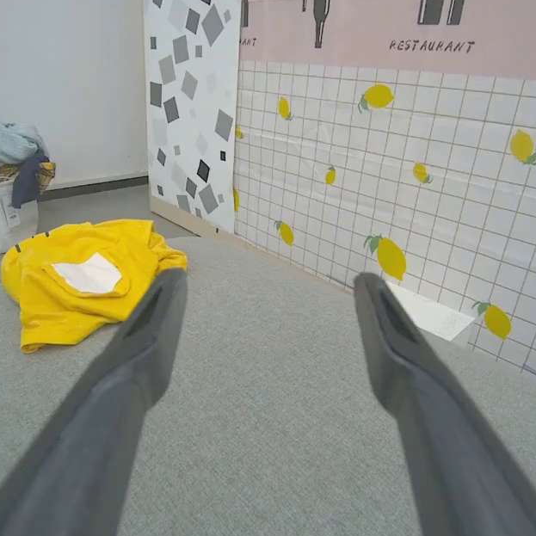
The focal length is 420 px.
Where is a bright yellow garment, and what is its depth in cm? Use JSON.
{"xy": [65, 312], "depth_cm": 40.3}
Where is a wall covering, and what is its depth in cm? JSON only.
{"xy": [520, 144], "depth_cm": 75.9}
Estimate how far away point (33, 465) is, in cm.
6.0
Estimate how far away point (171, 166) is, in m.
1.601
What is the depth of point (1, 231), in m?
1.355
